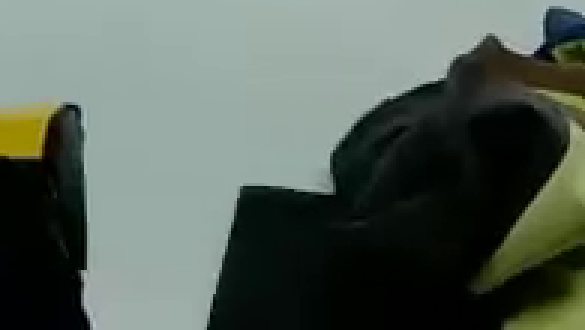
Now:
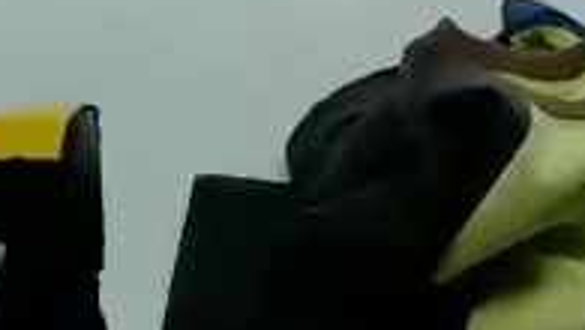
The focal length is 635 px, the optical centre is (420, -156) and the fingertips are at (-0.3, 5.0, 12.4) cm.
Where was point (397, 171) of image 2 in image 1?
[439, 183]
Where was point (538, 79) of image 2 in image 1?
[578, 95]
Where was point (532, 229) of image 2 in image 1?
[566, 245]
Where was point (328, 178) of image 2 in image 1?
[374, 189]
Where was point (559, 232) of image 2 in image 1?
out of view
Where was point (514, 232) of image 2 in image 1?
[549, 247]
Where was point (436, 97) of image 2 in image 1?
[477, 114]
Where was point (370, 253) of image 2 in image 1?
[411, 265]
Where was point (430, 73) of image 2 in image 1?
[472, 90]
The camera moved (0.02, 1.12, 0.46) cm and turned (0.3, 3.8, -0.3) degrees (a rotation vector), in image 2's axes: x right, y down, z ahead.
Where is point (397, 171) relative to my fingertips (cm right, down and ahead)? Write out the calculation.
Same point in image 1: (439, 183)
Lens distortion: too large to triangulate
Depth ≈ 18.3 cm
Right of the camera ≈ -0.7 cm
Down from the camera ≈ 10.4 cm
From the fingertips = (right, down, depth) − fingertips = (-0.7, 10.4, 18.3) − (-0.3, 5.0, 12.4) = (-0.4, 5.4, 5.9) cm
If I closed now, would that point be between the fingertips? no
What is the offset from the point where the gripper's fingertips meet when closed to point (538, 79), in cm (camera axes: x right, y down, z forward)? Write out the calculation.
Same point in image 1: (578, 95)
Lens distortion: too large to triangulate
Depth ≈ 27.6 cm
Right of the camera ≈ 5.5 cm
Down from the camera ≈ 10.9 cm
From the fingertips = (right, down, depth) − fingertips = (5.5, 10.9, 27.6) − (-0.3, 5.0, 12.4) = (5.8, 5.9, 15.2) cm
If I closed now, would that point be between the fingertips? no
